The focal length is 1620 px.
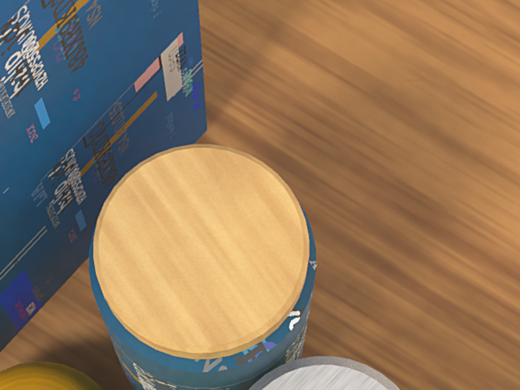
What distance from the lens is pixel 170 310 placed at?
0.550m

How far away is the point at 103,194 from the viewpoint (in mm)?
662

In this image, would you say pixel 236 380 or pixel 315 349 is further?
pixel 315 349

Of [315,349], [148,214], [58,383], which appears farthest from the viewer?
[315,349]

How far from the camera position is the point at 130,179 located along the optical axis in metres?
0.563

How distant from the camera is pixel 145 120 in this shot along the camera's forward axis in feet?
2.097

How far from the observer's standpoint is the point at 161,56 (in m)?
0.599

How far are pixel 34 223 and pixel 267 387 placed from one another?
10.9cm

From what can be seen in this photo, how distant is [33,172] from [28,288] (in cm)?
10.7

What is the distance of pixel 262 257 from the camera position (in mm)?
556

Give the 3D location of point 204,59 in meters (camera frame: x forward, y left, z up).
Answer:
(0.738, 0.025, 0.062)

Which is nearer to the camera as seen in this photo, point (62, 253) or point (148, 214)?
point (148, 214)

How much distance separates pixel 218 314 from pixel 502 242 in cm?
20.6

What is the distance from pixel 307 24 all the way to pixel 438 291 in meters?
0.138

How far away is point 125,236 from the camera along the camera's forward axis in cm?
55.8

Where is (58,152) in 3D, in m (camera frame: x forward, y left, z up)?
(0.577, 0.072, 0.015)

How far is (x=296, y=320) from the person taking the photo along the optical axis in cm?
57.0

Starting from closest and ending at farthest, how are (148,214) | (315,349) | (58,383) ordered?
(148,214) < (58,383) < (315,349)

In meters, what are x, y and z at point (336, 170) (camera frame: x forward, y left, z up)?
(0.724, -0.034, 0.011)

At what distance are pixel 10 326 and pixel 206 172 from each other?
0.523 ft

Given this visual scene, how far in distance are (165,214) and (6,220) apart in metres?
0.062

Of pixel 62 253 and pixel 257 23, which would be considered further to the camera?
pixel 257 23

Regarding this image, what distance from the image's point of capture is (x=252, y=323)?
1.802ft
